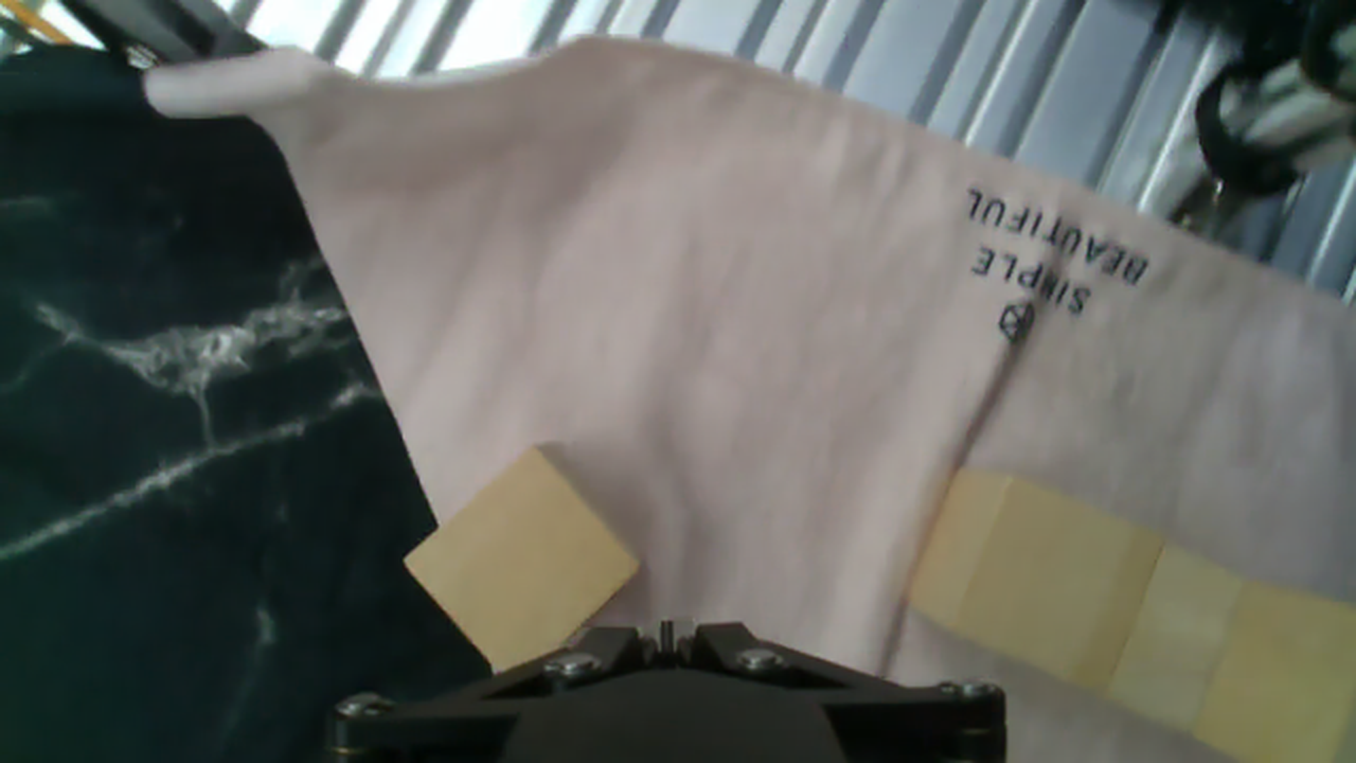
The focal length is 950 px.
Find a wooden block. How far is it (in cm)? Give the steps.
Position in the image: (524, 564)
Edge pixels: (456, 624), (588, 509)
Size in pixels = sqrt((588 - 456)**2 + (624 - 509)**2) = 175 px
Physical size ~ 6.0 cm
Distance = focal length * physical size / size in pixels = 950 * 6.0 / 175 = 32.6 cm
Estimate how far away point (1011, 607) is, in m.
0.34
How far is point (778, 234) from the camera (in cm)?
40.3
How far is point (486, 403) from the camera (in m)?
0.40
